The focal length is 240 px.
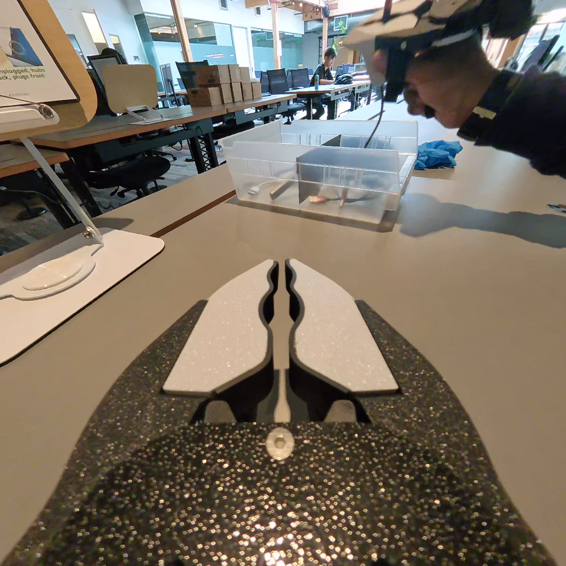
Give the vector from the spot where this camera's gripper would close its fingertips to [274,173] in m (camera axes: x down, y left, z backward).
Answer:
(-0.166, 0.012, -0.241)

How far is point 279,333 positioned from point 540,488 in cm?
18.2

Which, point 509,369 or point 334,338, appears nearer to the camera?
point 334,338

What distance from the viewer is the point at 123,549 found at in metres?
0.04

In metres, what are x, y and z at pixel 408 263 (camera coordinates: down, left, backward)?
(-0.023, -0.149, -0.284)

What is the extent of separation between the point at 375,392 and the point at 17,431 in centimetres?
24.7

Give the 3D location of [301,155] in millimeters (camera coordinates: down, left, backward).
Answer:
(-183, -27, -341)

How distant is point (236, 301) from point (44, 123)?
356 mm

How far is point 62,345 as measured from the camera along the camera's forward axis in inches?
8.67

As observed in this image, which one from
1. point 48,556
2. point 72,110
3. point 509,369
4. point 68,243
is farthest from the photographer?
point 68,243

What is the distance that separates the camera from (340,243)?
32.6 cm

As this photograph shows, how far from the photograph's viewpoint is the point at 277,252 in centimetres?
31.8

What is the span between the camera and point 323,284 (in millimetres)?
103

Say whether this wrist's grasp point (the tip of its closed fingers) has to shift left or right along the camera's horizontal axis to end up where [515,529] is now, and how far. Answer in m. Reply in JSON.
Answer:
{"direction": "right", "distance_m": 0.041}

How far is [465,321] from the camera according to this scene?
21.6 cm

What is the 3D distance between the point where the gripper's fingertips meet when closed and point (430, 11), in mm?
327

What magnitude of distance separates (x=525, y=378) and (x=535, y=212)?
0.33 m

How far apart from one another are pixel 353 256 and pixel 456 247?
0.13 m

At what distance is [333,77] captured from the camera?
4470 millimetres

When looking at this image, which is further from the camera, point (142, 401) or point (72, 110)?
point (72, 110)

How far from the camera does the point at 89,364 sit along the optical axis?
20.4cm

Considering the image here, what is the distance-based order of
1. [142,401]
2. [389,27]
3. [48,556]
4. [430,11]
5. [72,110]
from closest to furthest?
[48,556], [142,401], [430,11], [389,27], [72,110]

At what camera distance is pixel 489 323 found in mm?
213

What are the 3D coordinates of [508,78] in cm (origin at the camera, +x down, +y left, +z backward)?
(-21.9, -24.1, -25.4)

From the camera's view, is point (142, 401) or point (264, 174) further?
point (264, 174)

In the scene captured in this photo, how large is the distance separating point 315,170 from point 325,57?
5.62 m

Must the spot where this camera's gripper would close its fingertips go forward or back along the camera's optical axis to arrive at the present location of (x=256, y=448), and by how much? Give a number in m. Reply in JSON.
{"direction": "back", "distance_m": 0.095}
